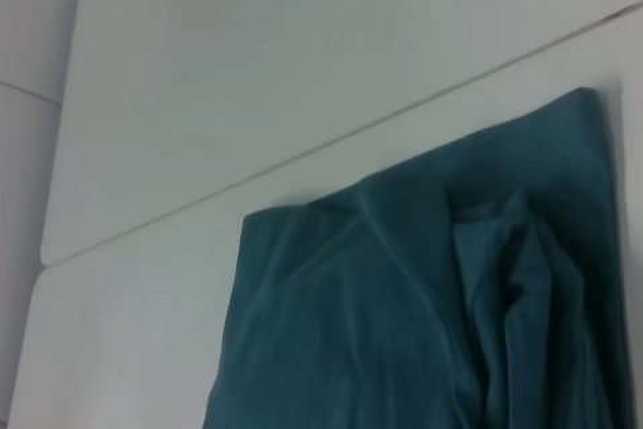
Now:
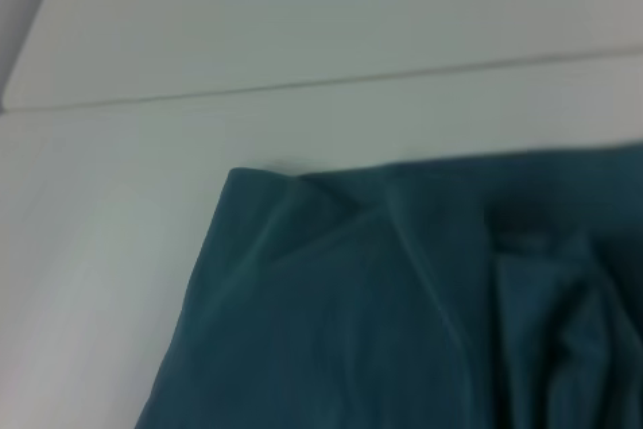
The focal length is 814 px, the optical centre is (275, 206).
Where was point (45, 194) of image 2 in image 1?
[89, 328]
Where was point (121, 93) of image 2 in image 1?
[129, 221]
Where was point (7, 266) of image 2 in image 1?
[74, 400]
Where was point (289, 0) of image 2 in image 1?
[235, 102]
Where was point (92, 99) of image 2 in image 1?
[107, 234]
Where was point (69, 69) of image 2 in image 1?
[85, 214]
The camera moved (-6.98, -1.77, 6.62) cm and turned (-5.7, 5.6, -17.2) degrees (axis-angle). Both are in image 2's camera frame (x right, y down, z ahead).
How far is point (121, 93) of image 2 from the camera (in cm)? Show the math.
In image 1: (129, 221)
Lens distortion: small
Without the rotation = (129, 221) rotated by (5.7, -5.6, 17.2) degrees = (60, 83)
Disparity in x = 60 - 121 = -61 px
Pixels from centre = 60 - 275 = -215 px
Depth = (focal length × move right - pixels from centre × move ahead) / disparity = (814 × (-6.98) - (-215) × 6.62) / (-61) = (-5681.72 - (-1423.3)) / (-61) = -4258.42 / (-61) = 69.8 cm
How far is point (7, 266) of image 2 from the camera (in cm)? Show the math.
In image 1: (74, 400)
Lens distortion: small
Without the rotation = (74, 400) rotated by (5.7, -5.6, 17.2) degrees = (-46, 241)
Disparity in x = -46 - 7 = -53 px
Pixels from centre = -46 - 275 = -321 px
Depth = (focal length × move right - pixels from centre × move ahead) / disparity = (814 × (-6.98) - (-321) × 6.62) / (-53) = (-5681.72 - (-2125.02)) / (-53) = -3556.7 / (-53) = 67.1 cm
